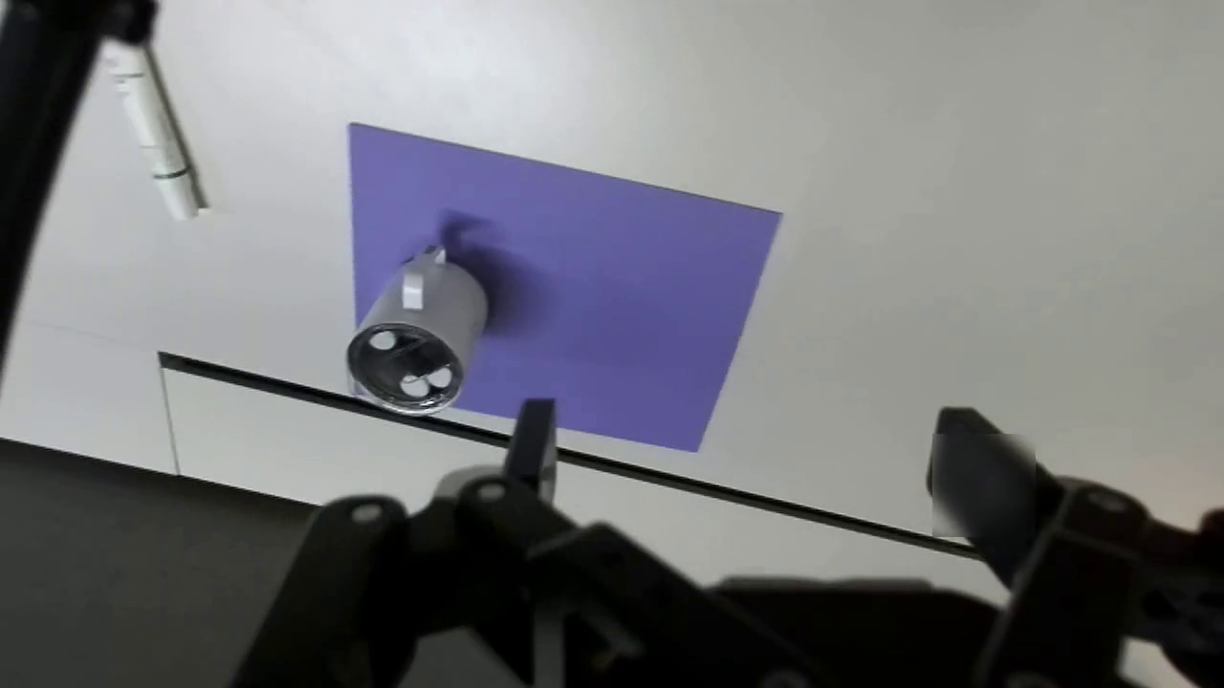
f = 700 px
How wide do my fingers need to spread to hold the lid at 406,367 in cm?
8.4 cm.

